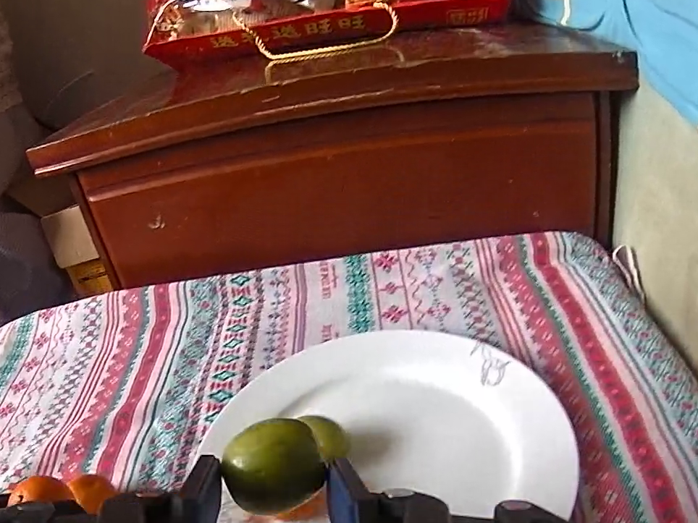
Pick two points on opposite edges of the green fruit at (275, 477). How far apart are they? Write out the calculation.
True size ≈ 2.5 cm
Endpoints: (256, 423), (287, 510)
Size in the image = √((287 − 256)² + (510 − 423)²) = 92 px
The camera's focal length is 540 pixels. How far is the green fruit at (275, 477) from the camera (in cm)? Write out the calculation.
Distance = focal length × true size / size in the image = 540 × 2.5 / 92 = 14.7 cm
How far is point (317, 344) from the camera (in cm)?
37.8
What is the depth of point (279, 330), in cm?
39.7
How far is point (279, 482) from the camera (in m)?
0.137
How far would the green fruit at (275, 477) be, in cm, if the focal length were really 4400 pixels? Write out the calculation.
Distance = focal length × true size / size in the image = 4400 × 2.5 / 92 = 119.6 cm
